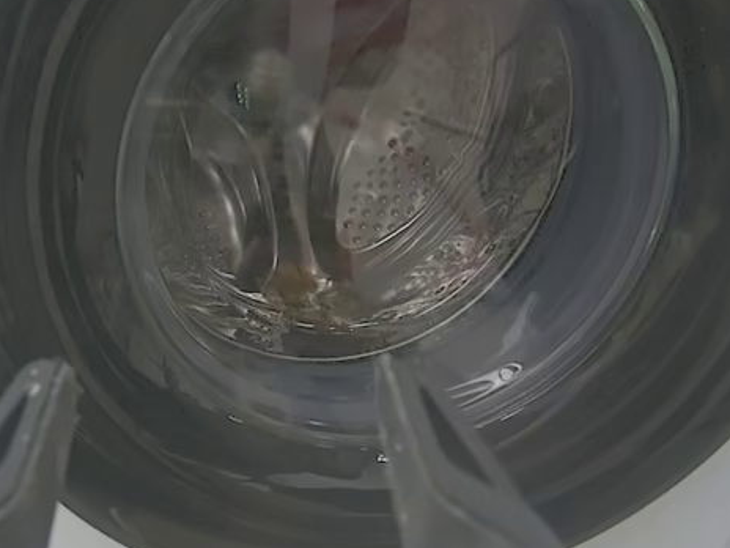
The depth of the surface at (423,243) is 51 cm.
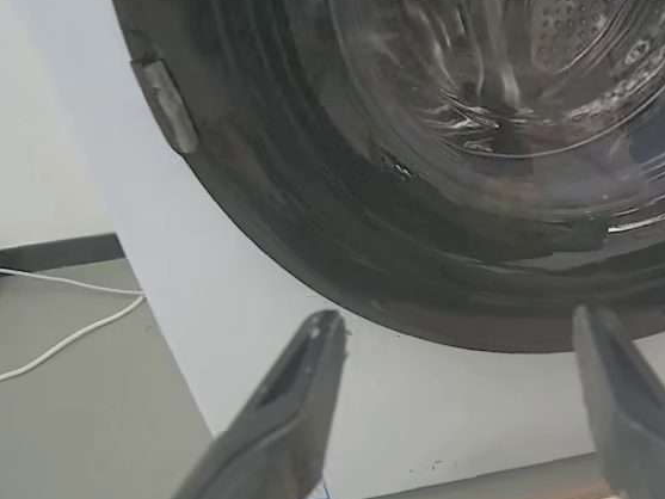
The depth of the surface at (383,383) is 49 cm.
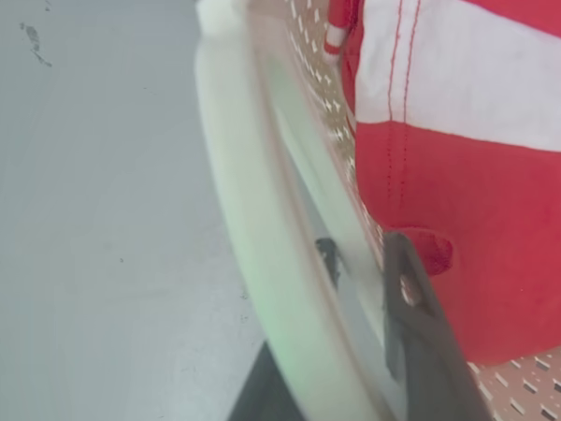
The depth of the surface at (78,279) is 47 cm.
